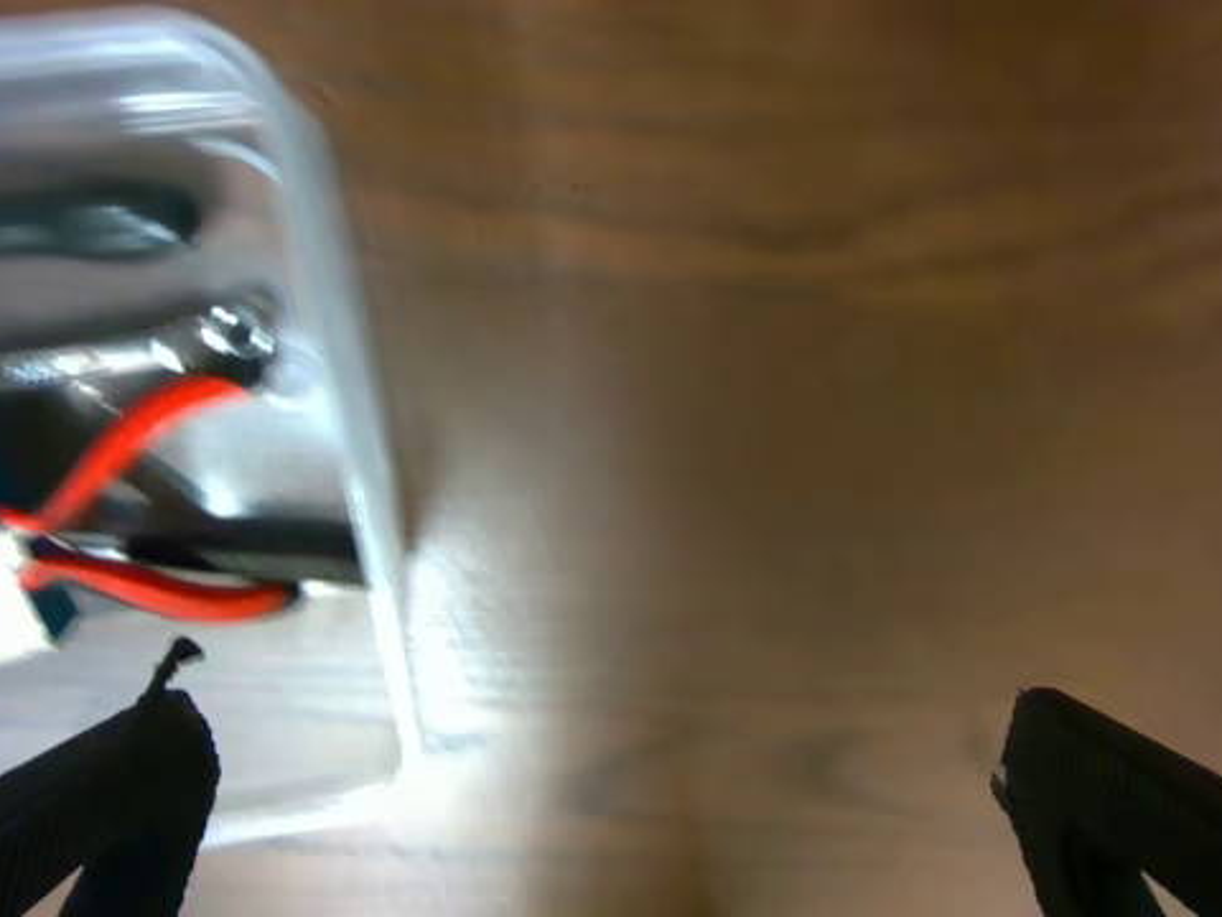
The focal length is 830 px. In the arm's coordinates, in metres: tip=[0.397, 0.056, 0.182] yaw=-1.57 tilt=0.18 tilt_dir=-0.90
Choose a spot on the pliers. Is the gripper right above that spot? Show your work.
Pliers: at (44, 559)
Going straight down, the gripper lands at: (521, 380)
Offset right in the picture ≈ -0.142 m
Offset up in the picture ≈ -0.041 m
Picture right, in the arm's axes = (cos(yaw), sin(yaw)) = (cos(-1.57), sin(-1.57)) = (0.001, -1.000)
Picture up, in the arm's axes = (-sin(yaw), cos(yaw)) = (1.000, 0.001)
Move = offset right × picture right + offset up × picture up = -0.142 × (0.001, -1.000) + (-0.041) × (1.000, 0.001) = (-0.041, 0.142) m
Goal = tip + move = (0.397, 0.056) + (-0.041, 0.142) = (0.356, 0.198) m
Length of the move = √((-0.041)² + 0.142²) = 0.148 m
Lined up (within 0.02 m)? 0.148 ≥ 0.02, so no
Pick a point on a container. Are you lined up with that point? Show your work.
Container: at (1, 103)
Going straight down, the gripper lands at: (521, 380)
Offset right in the picture ≈ -0.144 m
Offset up in the picture ≈ 0.085 m
Picture right, in the arm's axes = (cos(yaw), sin(yaw)) = (cos(-1.57), sin(-1.57)) = (0.001, -1.000)
Picture up, in the arm's axes = (-sin(yaw), cos(yaw)) = (1.000, 0.001)
Move = offset right × picture right + offset up × picture up = -0.144 × (0.001, -1.000) + 0.085 × (1.000, 0.001) = (0.085, 0.144) m
Goal = tip + move = (0.397, 0.056) + (0.085, 0.144) = (0.482, 0.200) m
Length of the move = √(0.085² + 0.144²) = 0.167 m
Lined up (within 0.02 m)? 0.167 ≥ 0.02, so no
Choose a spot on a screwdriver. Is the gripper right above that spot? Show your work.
Screwdriver: at (126, 220)
Going straight down, the gripper lands at: (521, 380)
Offset right in the picture ≈ -0.109 m
Offset up in the picture ≈ 0.054 m
Picture right, in the arm's axes = (cos(yaw), sin(yaw)) = (cos(-1.57), sin(-1.57)) = (0.001, -1.000)
Picture up, in the arm's axes = (-sin(yaw), cos(yaw)) = (1.000, 0.001)
Move = offset right × picture right + offset up × picture up = -0.109 × (0.001, -1.000) + 0.054 × (1.000, 0.001) = (0.054, 0.109) m
Goal = tip + move = (0.397, 0.056) + (0.054, 0.109) = (0.451, 0.165) m
Length of the move = √(0.054² + 0.109²) = 0.122 m
Lined up (within 0.02 m)? 0.122 ≥ 0.02, so no
